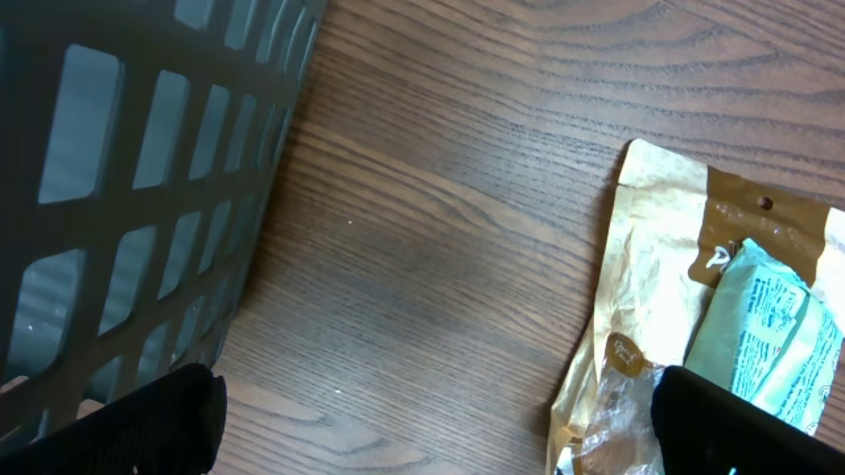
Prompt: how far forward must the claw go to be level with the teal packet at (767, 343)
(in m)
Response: approx. 0.082m

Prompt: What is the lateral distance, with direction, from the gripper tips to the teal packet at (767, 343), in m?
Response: right 0.157m

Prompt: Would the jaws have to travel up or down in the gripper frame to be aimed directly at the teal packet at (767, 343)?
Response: down

